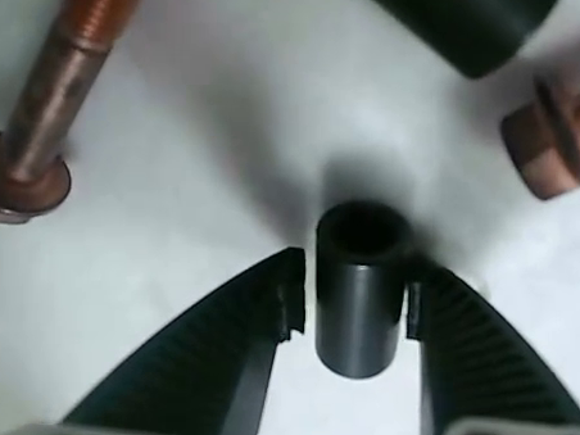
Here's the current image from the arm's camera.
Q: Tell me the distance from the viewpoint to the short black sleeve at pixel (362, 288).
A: Approximately 113 millimetres.
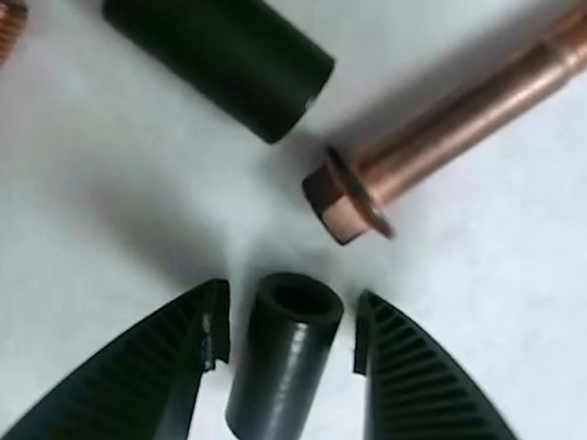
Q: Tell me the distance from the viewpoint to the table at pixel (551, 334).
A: Approximately 129 millimetres.
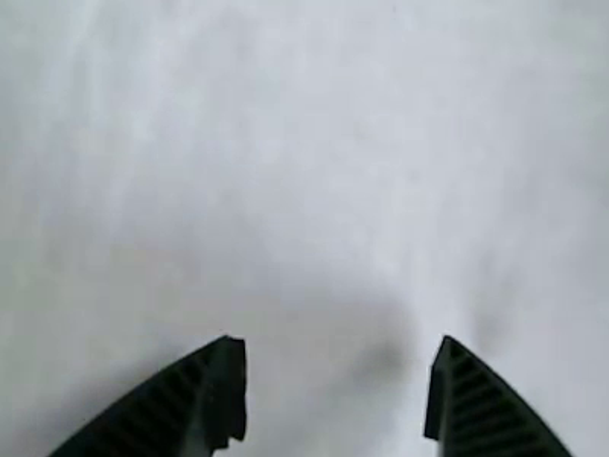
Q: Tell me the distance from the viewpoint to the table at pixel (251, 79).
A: Approximately 136 millimetres.
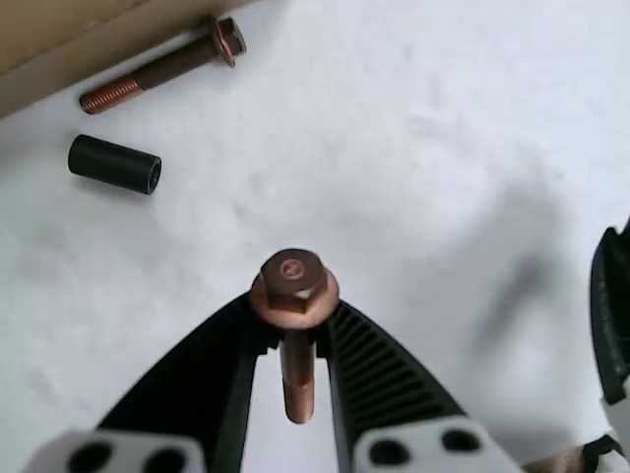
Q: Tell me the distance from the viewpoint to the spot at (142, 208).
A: Approximately 214 millimetres.
